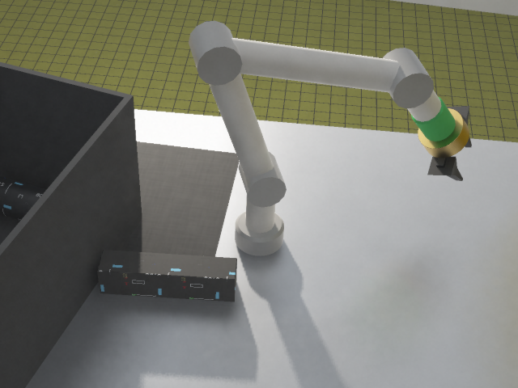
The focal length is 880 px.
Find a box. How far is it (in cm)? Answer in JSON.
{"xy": [167, 276], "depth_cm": 114.2}
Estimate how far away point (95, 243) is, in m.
1.144
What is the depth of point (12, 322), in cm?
98.1
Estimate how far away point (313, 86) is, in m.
3.106
